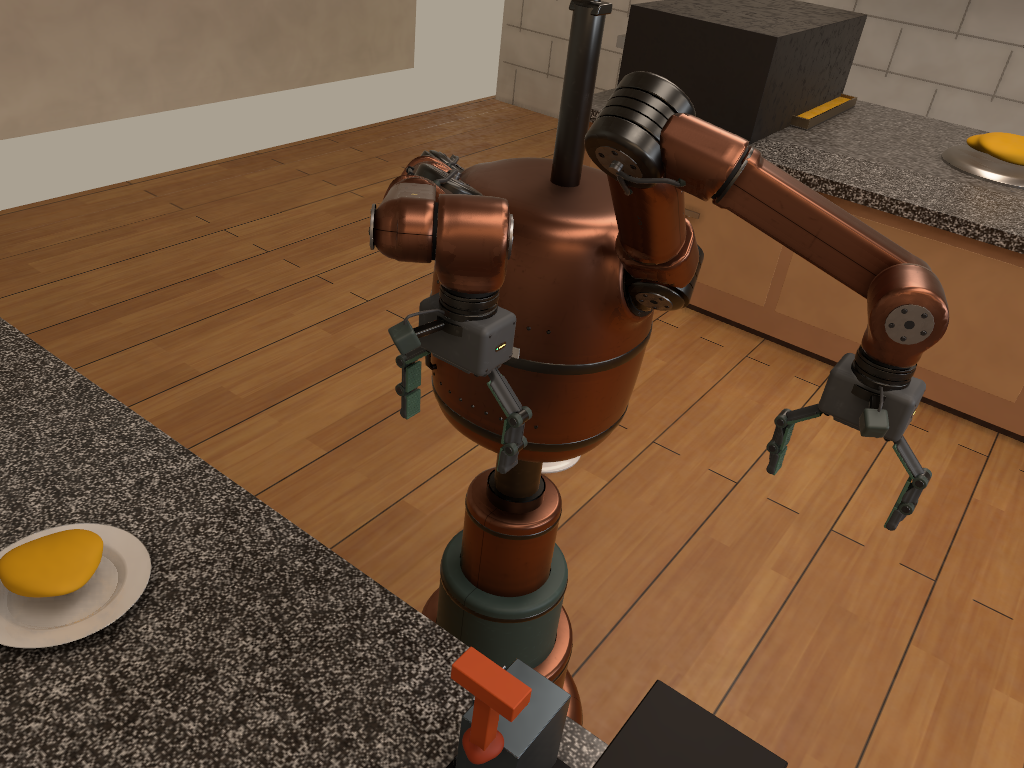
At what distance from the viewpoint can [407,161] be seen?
6141 millimetres

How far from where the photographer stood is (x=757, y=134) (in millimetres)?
4183

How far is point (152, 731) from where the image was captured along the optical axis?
48.08 inches

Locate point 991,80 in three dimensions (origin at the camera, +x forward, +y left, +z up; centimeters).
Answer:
(544.0, -314.9, 199.3)

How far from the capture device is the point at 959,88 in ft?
18.243

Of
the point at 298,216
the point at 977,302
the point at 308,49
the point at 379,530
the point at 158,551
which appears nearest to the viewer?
the point at 158,551

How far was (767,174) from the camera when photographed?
904mm

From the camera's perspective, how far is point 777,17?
4398mm

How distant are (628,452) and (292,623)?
221.2cm

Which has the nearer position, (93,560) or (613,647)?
(93,560)

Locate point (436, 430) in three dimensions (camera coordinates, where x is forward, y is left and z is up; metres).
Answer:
(3.432, 0.313, -0.193)

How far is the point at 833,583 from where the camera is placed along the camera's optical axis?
2.932m

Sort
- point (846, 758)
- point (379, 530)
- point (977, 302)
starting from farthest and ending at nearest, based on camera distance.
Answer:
point (977, 302)
point (379, 530)
point (846, 758)

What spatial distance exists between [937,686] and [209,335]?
323.8cm

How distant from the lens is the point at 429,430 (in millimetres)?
3427

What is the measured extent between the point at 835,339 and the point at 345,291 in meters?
2.519

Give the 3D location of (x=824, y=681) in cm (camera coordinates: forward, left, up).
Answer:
(257.0, -96.9, -92.3)

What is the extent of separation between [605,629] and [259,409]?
1692 millimetres

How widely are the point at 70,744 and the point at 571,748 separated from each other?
0.732 metres

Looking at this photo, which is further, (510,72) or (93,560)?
(510,72)

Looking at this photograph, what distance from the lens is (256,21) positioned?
684.5cm

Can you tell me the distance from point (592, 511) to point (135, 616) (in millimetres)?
1965

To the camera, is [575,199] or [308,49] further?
[308,49]
